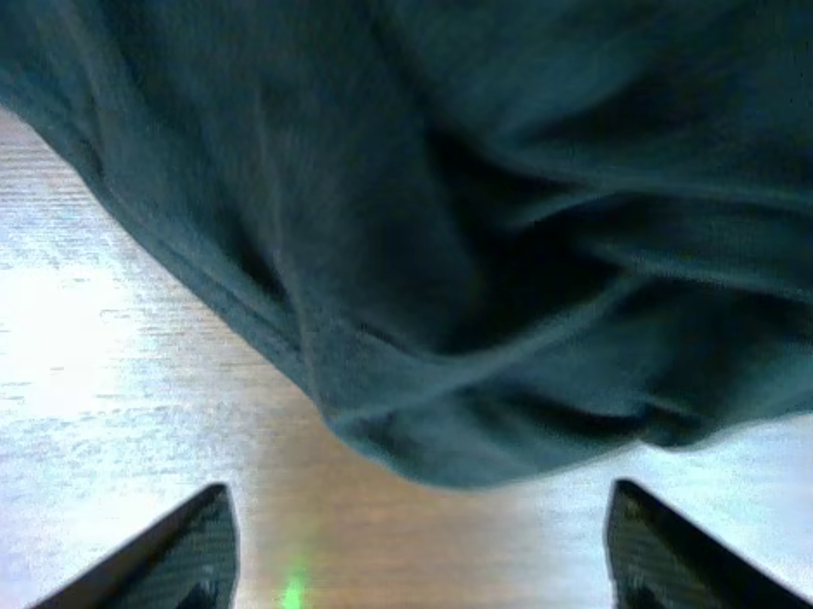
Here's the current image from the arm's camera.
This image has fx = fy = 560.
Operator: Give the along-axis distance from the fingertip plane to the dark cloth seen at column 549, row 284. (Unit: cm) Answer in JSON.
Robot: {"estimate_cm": 3.7}
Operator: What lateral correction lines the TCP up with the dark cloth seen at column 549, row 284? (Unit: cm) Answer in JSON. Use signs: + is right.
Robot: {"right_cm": 2.7}
